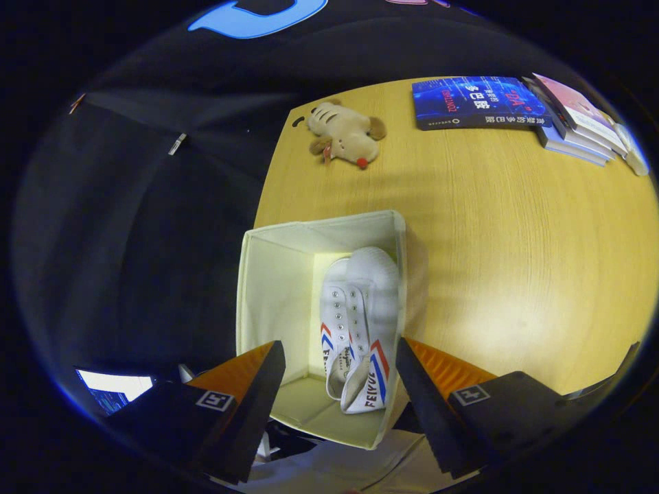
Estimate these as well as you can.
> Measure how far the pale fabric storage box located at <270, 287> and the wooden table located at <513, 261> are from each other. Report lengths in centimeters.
~34.7 cm.
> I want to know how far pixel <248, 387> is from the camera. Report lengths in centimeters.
~8.4 cm.
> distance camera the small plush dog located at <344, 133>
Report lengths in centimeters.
~36.5 cm.
